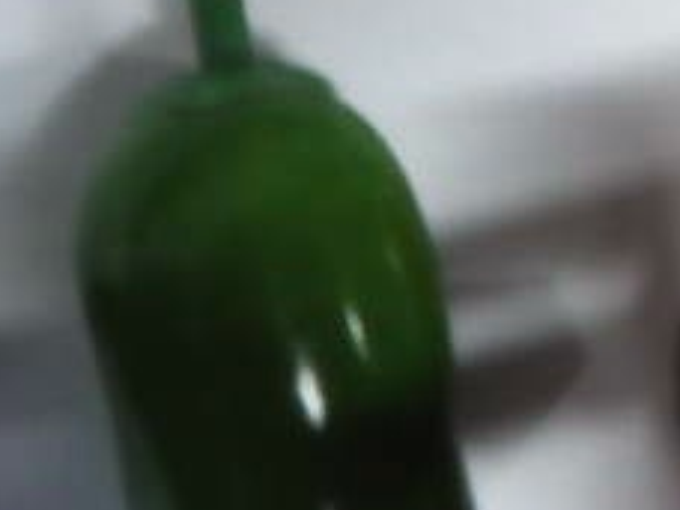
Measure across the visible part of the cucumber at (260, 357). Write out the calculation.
Physical size ≈ 3.1 cm
Opposite edges: (102, 387), (448, 323)
Size in the image = √((448 - 102)² + (387 - 323)²) = 352 px
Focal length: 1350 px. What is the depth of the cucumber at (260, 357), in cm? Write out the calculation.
Distance = focal length × physical size / size in the image = 1350 × 3.1 / 352 = 11.9 cm
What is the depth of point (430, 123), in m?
0.150
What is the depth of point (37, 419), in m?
0.141
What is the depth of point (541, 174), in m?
0.148
